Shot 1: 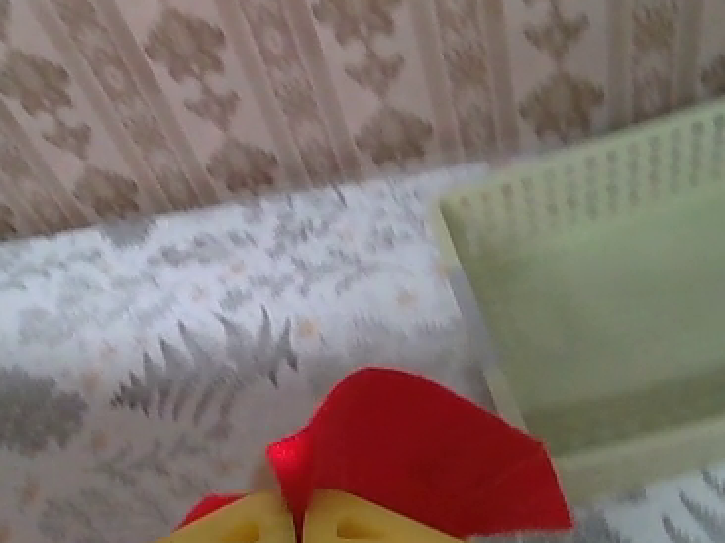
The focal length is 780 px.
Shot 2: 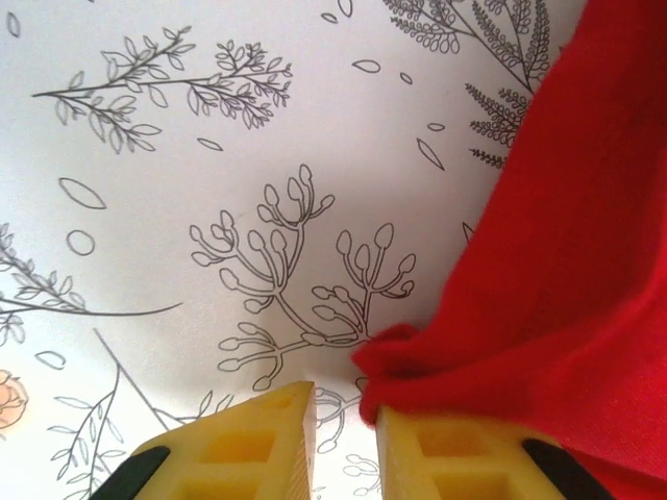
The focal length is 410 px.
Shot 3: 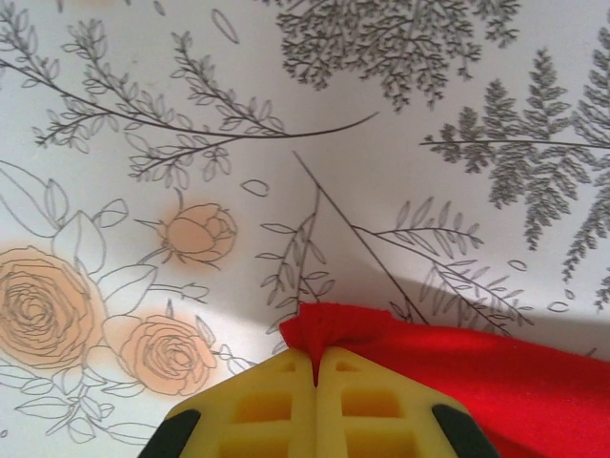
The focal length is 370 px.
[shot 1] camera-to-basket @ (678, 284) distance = 549 millimetres
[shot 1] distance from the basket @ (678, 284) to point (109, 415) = 428 millimetres
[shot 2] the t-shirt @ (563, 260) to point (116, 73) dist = 107 millimetres
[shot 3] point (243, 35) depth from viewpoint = 88 millimetres
